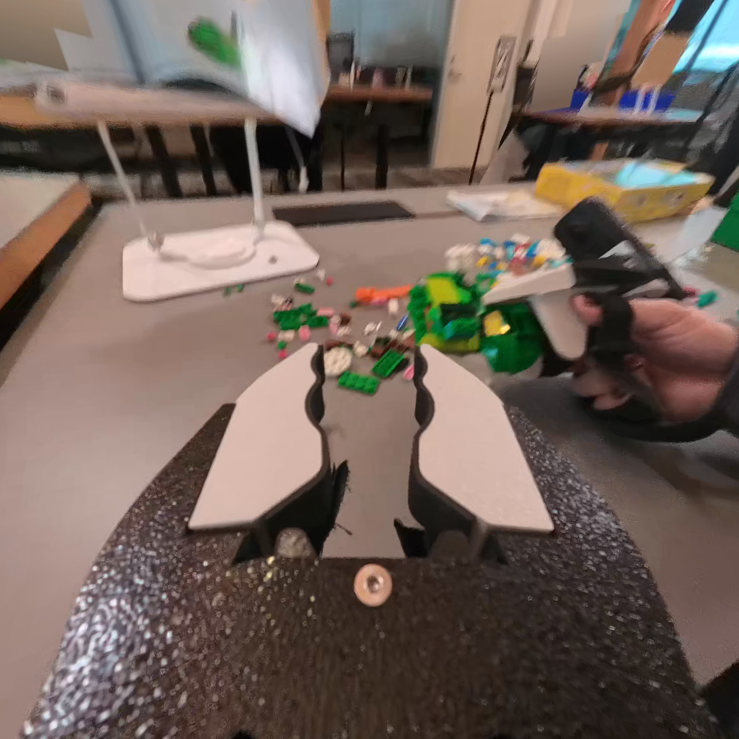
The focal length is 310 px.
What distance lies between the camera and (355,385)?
25.6 centimetres

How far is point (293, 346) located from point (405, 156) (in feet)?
14.563

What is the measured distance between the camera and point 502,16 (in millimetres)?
3186

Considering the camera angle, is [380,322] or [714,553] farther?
[380,322]

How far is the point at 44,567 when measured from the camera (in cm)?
15.9

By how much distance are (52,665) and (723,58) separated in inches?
253.26

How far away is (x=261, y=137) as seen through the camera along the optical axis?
60.61 inches

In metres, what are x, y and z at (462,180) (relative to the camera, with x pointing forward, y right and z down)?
(3.585, 1.070, -2.183)

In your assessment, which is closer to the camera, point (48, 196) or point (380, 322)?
point (380, 322)

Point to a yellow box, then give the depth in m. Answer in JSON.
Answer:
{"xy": [624, 192], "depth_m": 0.543}

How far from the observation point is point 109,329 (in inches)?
11.70

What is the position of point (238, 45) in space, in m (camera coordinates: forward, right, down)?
(0.277, -0.117, -0.289)

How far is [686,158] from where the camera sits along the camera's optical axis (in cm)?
377.2

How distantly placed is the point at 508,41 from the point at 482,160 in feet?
5.741

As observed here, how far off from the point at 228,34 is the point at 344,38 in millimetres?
2615

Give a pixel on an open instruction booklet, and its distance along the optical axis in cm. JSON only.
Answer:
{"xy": [224, 48], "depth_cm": 26.7}

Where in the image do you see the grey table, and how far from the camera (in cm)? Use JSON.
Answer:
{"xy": [120, 380], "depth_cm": 25.2}

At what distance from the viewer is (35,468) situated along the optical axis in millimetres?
196

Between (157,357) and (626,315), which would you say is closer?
(626,315)

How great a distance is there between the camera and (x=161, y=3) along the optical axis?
24.8cm
